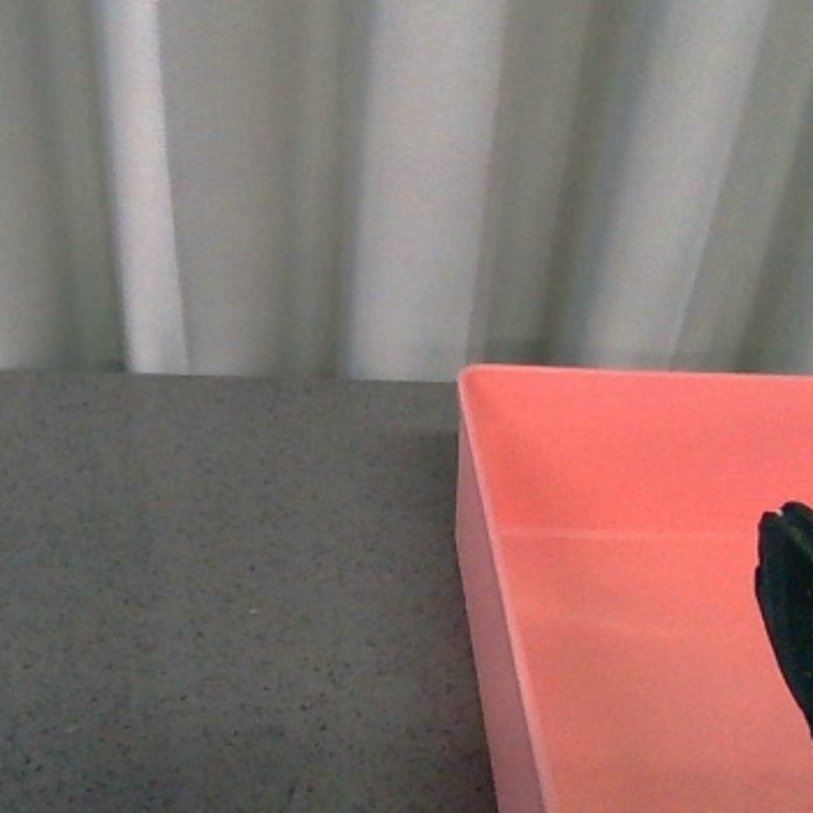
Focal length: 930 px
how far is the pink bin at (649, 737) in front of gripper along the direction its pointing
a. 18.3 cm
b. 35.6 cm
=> a. 18.3 cm
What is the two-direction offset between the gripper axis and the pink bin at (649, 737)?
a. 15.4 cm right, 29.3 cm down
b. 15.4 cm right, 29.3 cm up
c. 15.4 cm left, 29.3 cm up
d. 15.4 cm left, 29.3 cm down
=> a. 15.4 cm right, 29.3 cm down
